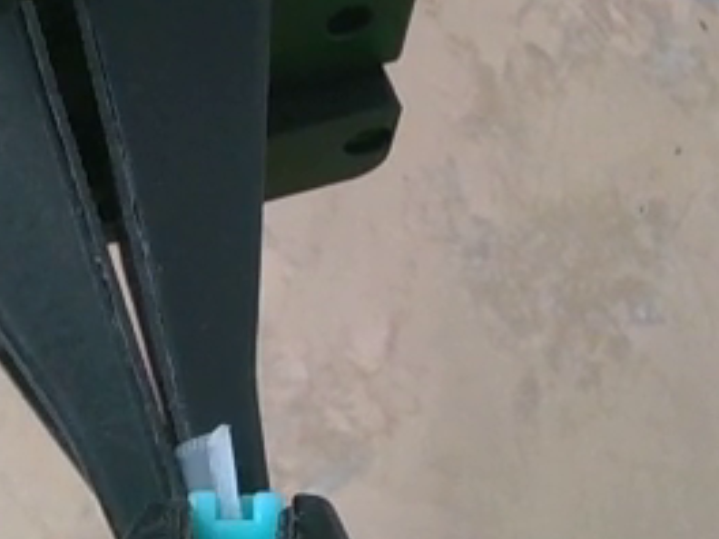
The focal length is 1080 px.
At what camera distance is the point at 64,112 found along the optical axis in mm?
110

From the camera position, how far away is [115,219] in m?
0.112

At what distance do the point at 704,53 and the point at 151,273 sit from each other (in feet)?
1.857

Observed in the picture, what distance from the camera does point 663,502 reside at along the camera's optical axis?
47.0 centimetres

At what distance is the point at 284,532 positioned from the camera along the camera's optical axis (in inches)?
3.40

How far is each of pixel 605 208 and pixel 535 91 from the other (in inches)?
2.97

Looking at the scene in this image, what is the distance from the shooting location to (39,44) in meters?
0.110

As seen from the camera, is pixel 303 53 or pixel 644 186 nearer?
pixel 303 53

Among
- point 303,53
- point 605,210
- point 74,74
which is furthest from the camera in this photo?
point 605,210

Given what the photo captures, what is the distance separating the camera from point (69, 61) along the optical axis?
116 millimetres

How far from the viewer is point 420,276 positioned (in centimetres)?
49.9

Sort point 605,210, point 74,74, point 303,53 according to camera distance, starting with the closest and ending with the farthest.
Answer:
point 74,74 → point 303,53 → point 605,210

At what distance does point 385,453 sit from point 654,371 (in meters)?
0.134

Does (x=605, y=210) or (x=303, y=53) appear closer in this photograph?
(x=303, y=53)

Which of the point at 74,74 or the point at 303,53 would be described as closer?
the point at 74,74

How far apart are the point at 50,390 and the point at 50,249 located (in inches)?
0.55

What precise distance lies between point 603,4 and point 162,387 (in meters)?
0.560

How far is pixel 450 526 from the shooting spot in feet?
1.448

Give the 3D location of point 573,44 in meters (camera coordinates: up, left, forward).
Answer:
(0.123, -0.115, 0.597)

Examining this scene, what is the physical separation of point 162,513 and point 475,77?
50.1 cm

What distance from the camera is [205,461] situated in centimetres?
10.3

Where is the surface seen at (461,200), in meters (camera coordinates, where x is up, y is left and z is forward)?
(0.034, -0.047, 0.526)

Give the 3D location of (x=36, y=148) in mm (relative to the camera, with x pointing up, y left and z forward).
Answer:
(12, 33, 106)
